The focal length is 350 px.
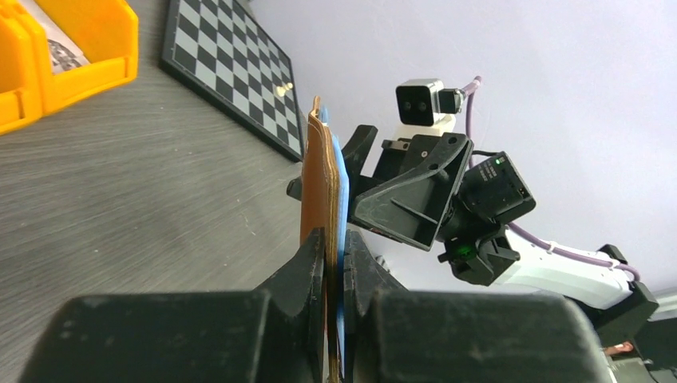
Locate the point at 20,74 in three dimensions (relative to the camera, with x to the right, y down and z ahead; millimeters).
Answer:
(-225, -83, 241)

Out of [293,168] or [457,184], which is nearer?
[457,184]

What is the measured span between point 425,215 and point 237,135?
14.73 inches

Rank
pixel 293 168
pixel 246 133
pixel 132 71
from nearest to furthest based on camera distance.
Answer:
pixel 132 71
pixel 246 133
pixel 293 168

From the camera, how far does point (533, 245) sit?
42.1cm

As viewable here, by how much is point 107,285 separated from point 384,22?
0.711 metres

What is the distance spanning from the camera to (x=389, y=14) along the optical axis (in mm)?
745

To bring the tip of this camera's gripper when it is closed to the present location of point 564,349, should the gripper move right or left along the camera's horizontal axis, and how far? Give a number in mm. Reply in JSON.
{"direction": "right", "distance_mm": 23}

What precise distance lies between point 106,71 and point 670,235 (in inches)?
39.44

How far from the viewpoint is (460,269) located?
0.391 metres

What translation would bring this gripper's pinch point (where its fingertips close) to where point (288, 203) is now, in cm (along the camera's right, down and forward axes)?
(-8.4, 0.2, 45.5)

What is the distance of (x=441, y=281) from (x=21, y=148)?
2.729ft

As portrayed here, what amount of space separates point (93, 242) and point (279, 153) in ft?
1.249

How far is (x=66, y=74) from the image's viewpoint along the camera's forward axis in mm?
282

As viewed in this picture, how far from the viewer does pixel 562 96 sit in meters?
0.697

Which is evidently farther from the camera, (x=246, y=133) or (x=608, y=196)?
(x=608, y=196)

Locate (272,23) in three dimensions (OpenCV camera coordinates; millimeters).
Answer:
(-158, -406, 824)

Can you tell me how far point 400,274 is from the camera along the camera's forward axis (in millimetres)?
902

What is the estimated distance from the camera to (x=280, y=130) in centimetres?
63.9

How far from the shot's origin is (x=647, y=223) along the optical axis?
71.0 cm

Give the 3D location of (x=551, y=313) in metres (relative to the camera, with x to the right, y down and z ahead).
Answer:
(0.020, 0.012, 0.033)

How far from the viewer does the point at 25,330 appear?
23.4 centimetres

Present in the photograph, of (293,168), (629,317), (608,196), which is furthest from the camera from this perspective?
(608,196)

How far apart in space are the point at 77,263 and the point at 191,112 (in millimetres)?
258

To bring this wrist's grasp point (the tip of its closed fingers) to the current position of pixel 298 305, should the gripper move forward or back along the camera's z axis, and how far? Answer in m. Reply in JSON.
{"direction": "back", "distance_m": 0.082}

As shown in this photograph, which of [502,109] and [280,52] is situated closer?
[502,109]

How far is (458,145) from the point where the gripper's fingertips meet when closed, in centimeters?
16.9
